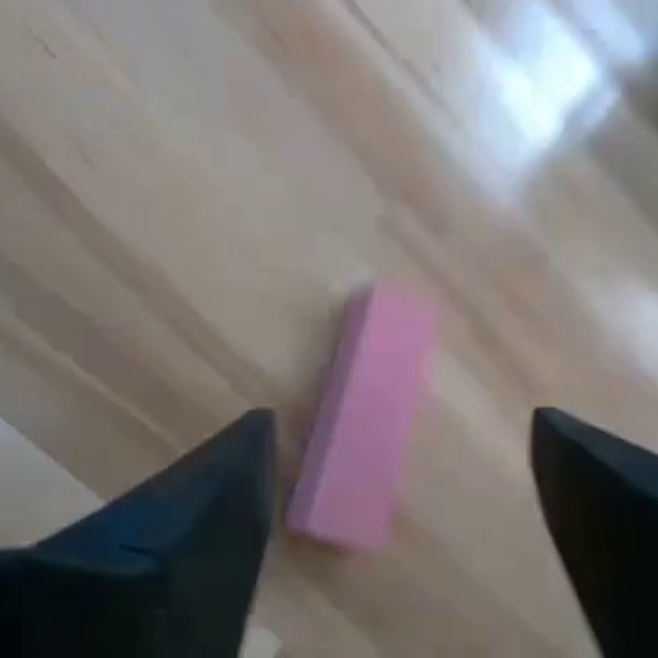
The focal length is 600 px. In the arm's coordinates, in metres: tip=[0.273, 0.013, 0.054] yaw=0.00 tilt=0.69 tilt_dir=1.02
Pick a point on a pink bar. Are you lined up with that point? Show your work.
Pink bar: at (346, 490)
Spot straight below the gripper: (292, 442)
Offset right in the image ≈ 0.013 m
Offset up in the image ≈ -0.014 m
Image right, in the arm's axes = (cos(yaw), sin(yaw)) = (cos(0.00), sin(0.00)) = (1.000, 0.000)
Image up, in the arm's axes = (-sin(yaw), cos(yaw)) = (0.000, 1.000)
Move = offset right · image right + offset up · image up = 0.013 · (1.000, 0.000) + (-0.014) · (0.000, 1.000) = (0.013, -0.014) m
New position = tip + move = (0.273, 0.013) + (0.013, -0.014) = (0.286, -0.001) m
Length of the move = √(0.013² + (-0.014)²) = 0.019 m
Lined up (within 0.02 m)? 0.019 < 0.02, so yes
